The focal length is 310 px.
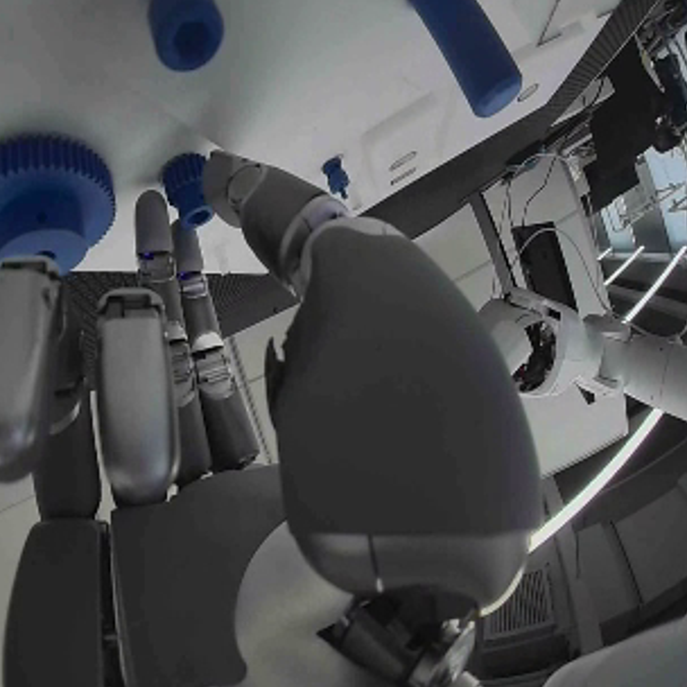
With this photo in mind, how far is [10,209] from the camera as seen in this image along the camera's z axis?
2.00 inches

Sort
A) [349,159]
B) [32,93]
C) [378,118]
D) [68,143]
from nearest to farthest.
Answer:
[32,93]
[68,143]
[378,118]
[349,159]

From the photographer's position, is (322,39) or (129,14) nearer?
(129,14)

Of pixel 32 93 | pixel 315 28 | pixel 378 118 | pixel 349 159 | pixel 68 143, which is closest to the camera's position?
pixel 32 93

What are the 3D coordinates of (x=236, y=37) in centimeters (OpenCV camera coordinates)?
(-2.9, -7.5, 7.0)

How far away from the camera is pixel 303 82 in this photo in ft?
0.353

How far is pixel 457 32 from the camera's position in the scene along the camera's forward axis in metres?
0.068

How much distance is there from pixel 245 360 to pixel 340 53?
1.403 meters

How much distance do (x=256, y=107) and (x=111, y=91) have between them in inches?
2.39

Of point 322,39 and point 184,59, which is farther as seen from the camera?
point 322,39

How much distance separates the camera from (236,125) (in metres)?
0.110

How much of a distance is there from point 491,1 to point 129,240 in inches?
8.60

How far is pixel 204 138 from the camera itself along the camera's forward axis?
107mm

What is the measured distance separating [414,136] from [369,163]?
3.9cm

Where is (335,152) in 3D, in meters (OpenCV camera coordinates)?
(-0.002, -0.097, 0.181)

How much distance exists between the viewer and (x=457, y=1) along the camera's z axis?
0.065 metres

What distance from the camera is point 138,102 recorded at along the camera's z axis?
0.070m

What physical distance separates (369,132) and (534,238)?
29.35 inches

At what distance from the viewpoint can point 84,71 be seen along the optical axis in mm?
47

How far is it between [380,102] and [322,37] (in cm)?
7.0

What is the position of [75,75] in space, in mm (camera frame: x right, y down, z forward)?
(-69, -57, 46)

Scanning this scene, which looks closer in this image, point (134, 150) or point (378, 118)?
point (134, 150)

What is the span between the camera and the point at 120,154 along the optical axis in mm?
85
